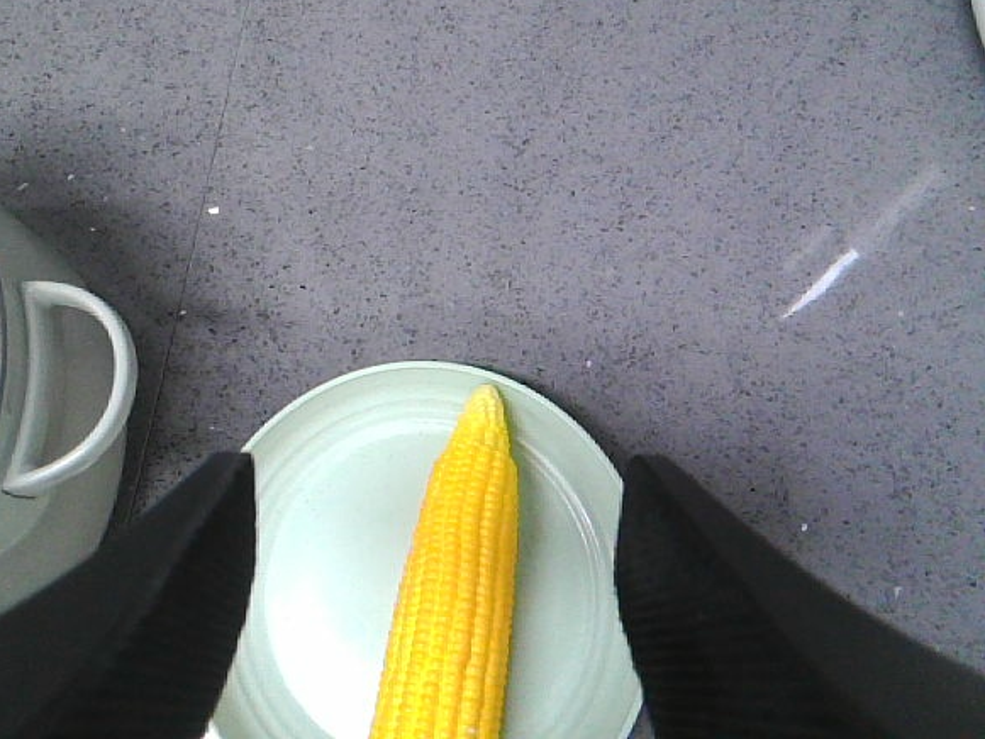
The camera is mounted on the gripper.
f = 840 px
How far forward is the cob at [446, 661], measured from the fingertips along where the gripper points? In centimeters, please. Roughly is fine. 15
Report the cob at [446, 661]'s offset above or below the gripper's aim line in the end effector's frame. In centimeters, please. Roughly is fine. down 17
